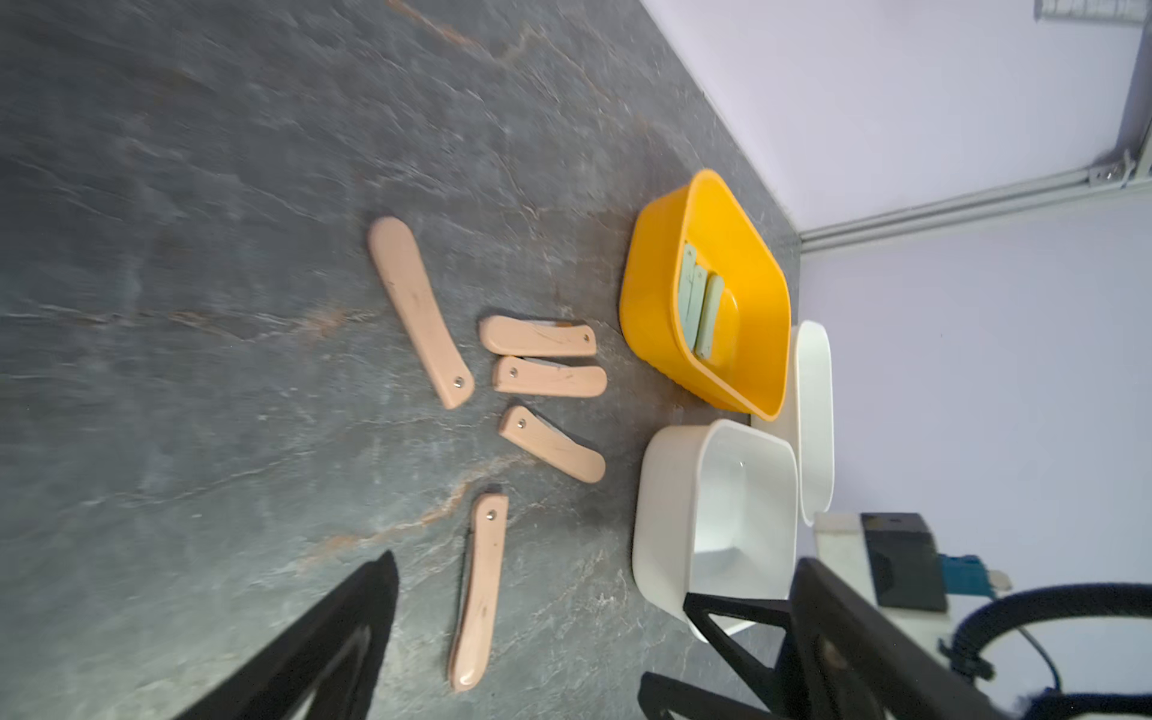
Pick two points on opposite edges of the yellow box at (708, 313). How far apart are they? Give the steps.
Actual span ≈ 25.1 cm
Opposite edges: (642, 210), (775, 416)
Span in the image = √((775 − 642)² + (416 − 210)²) = 245 px
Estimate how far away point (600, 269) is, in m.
0.337
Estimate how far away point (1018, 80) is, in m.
0.457
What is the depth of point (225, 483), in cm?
16.5
